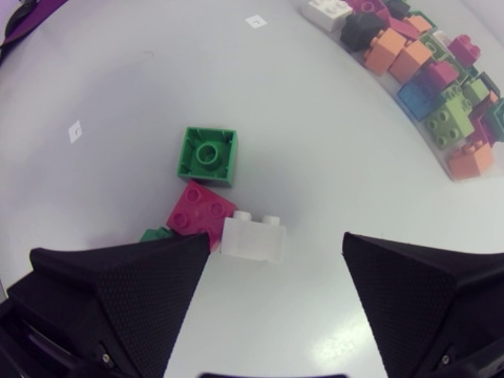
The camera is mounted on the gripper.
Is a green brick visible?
yep
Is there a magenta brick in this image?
yep
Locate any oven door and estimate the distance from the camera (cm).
not in view
